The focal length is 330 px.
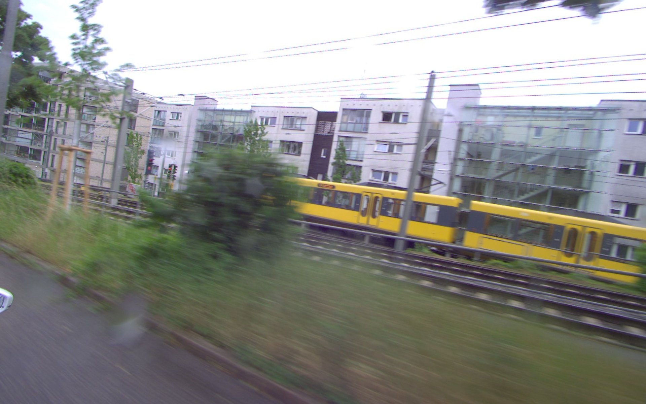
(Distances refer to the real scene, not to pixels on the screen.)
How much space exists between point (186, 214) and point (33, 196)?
6828mm

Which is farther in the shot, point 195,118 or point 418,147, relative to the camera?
point 195,118

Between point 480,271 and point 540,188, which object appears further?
point 540,188

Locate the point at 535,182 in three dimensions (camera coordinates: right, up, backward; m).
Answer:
(17.43, 2.23, -27.47)

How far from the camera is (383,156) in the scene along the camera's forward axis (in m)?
31.5

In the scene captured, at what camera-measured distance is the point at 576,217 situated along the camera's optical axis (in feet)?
53.4

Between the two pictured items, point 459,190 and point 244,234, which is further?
point 459,190

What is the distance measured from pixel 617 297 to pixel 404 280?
22.1ft

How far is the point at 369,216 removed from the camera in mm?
21776

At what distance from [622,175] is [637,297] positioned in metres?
18.4

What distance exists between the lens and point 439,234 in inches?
768

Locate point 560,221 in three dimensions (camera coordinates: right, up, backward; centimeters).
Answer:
(1174, -49, -1655)

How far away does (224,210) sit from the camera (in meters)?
3.97

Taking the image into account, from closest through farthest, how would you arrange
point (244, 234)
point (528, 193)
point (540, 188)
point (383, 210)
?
point (244, 234) < point (383, 210) < point (540, 188) < point (528, 193)

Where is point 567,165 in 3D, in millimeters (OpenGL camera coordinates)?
(19470, 3519, -26630)

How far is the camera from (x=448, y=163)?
27774 millimetres

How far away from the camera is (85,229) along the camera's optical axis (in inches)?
239

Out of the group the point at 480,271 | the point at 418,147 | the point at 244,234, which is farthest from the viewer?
the point at 418,147

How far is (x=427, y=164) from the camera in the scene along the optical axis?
3056cm

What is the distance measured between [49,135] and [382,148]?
55.5 meters

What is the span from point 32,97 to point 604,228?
2548 centimetres

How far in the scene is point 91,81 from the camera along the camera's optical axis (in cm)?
725

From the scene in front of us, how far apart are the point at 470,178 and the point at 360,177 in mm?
9562
